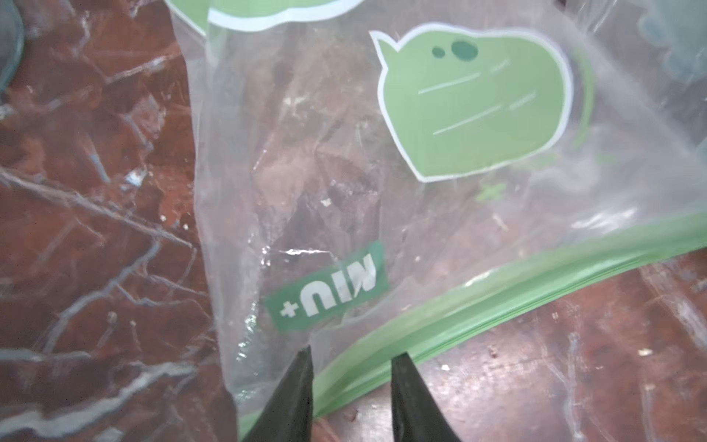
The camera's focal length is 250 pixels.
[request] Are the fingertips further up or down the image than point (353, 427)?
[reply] Up
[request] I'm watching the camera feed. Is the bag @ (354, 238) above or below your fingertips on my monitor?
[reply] Above
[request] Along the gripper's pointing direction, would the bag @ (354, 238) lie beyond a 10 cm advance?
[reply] No
